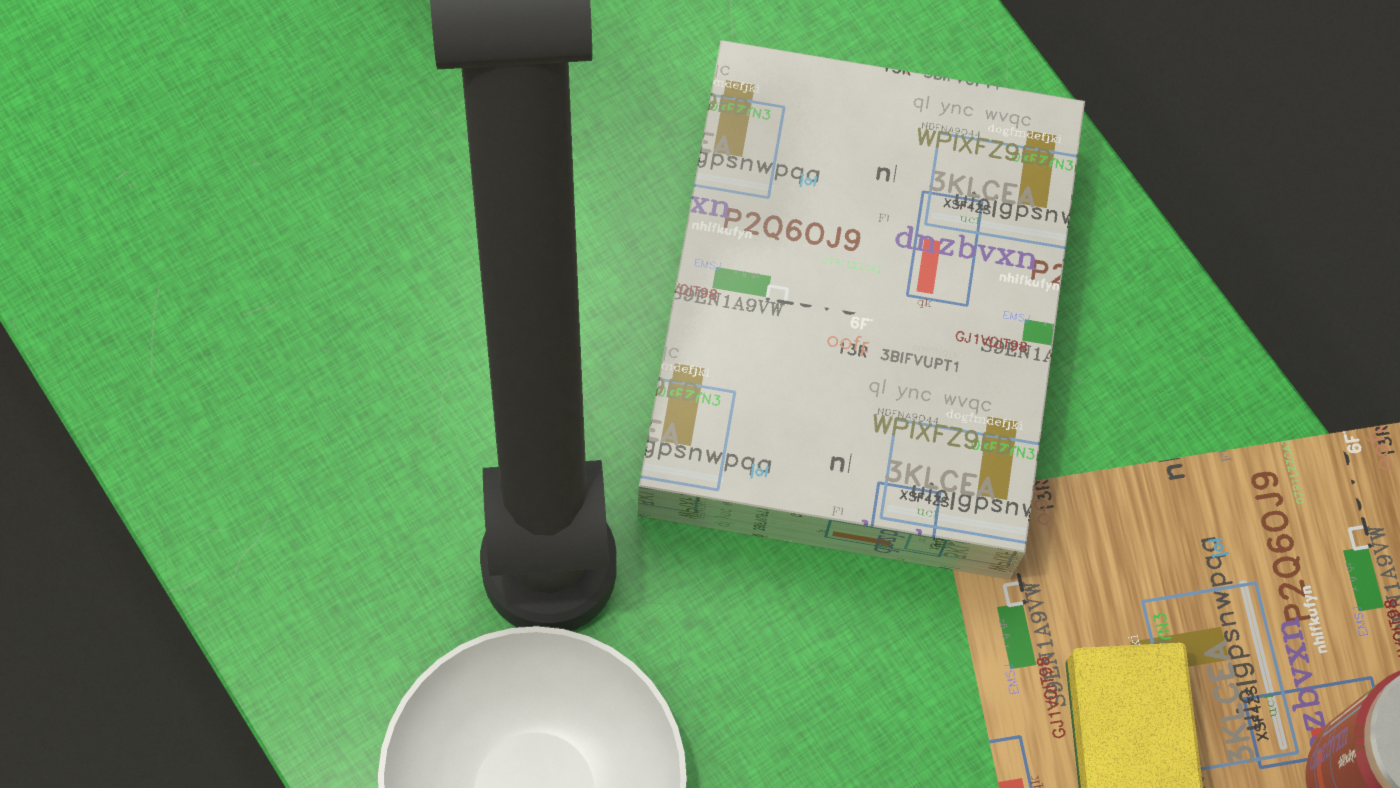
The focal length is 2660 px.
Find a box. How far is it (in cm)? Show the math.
Position in the image: (864, 311)
Edges: (827, 547), (907, 71)
Size in pixels = √((907 − 827)² + (547 − 71)²) = 483 px
Actual size ≈ 27.1 cm
Distance from the camera = focal length × actual size / size in pixels = 2660 × 27.1 / 483 = 149.2 cm
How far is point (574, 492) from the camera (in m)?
1.297
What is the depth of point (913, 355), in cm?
142.7
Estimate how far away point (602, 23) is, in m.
1.547
